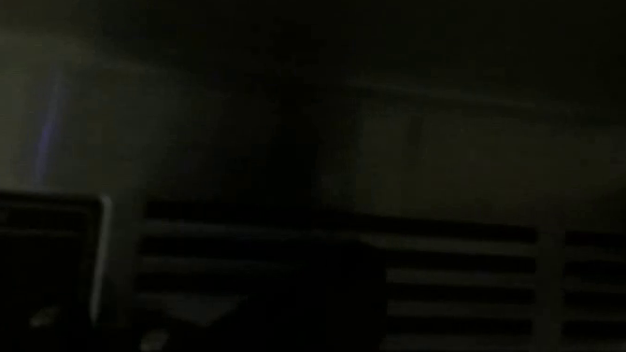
1. Depth-wise, pixel 386,341 or pixel 182,225: which comes first?
pixel 386,341
2. Camera-to-pixel 33,40 range? [mm]
123
3. What's the 3D distance pixel 202,147 to pixel 386,341? [mm]
56
4. Where along the depth axis is pixel 616,116, counting from the camera? [mm]
146
